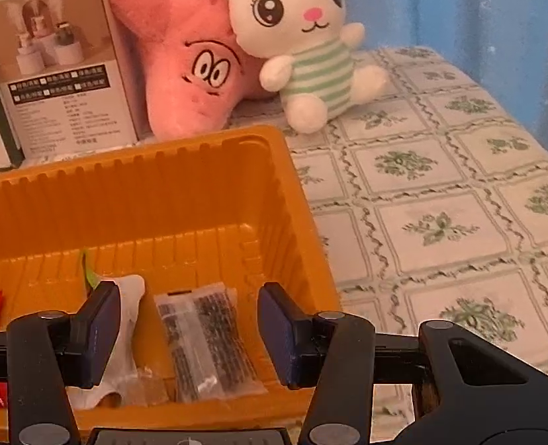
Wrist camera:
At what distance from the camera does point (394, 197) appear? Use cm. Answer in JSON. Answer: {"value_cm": 37.1}
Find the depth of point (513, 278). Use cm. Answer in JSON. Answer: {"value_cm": 29.5}
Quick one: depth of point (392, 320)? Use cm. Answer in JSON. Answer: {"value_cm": 28.6}
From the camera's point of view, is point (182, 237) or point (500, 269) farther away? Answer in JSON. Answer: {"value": "point (182, 237)"}
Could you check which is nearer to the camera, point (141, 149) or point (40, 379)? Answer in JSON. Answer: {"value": "point (40, 379)"}
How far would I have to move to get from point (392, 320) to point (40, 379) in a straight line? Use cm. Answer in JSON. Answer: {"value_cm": 24.5}
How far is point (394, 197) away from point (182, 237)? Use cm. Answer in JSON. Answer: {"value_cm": 16.1}
